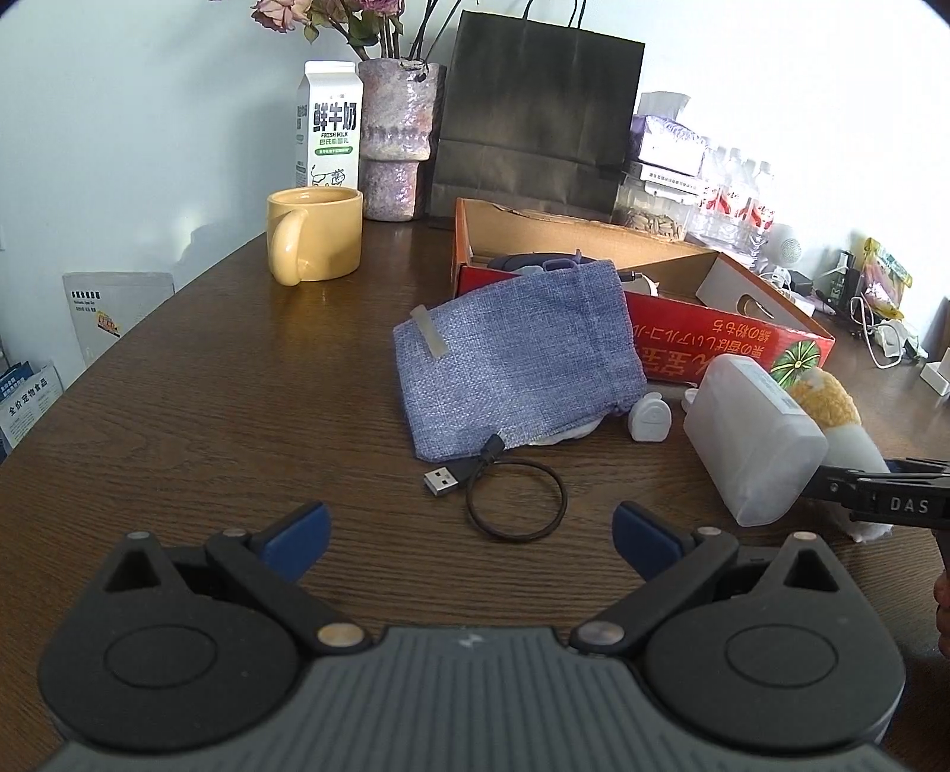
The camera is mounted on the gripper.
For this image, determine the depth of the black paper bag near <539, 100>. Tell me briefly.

It's about 19 inches away.

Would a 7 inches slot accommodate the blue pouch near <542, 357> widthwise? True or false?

True.

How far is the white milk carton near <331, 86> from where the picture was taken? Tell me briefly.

The white milk carton near <331, 86> sits about 17 inches away.

